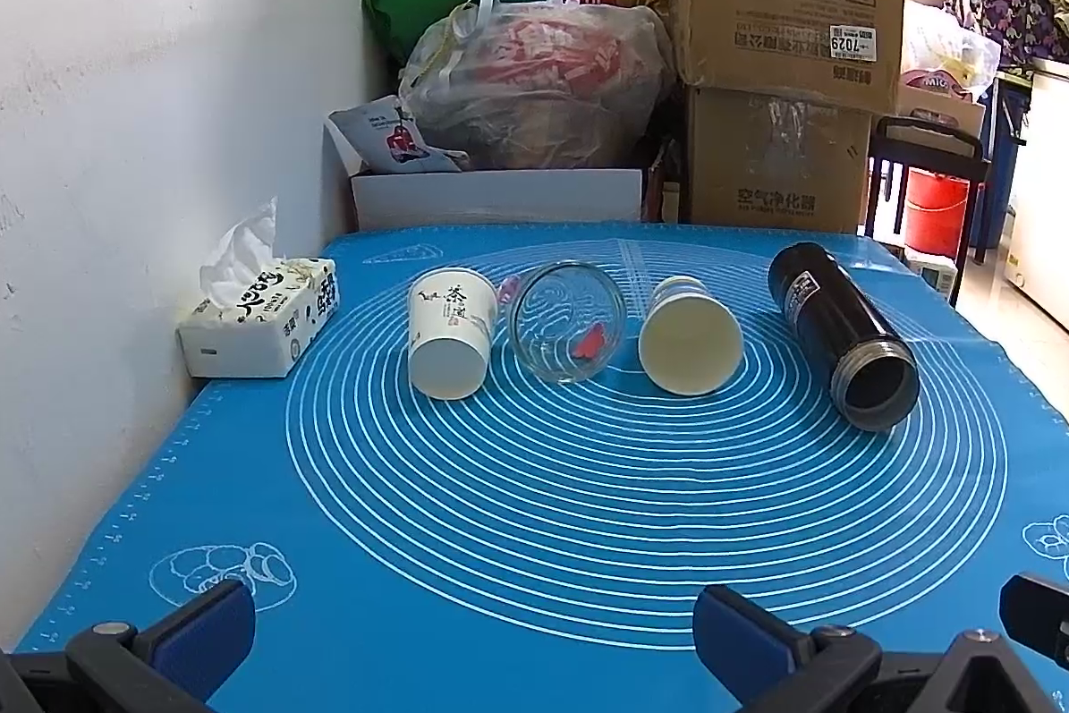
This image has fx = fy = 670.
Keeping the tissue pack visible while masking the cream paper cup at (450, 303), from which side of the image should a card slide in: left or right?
right
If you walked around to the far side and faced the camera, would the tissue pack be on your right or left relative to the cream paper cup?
right
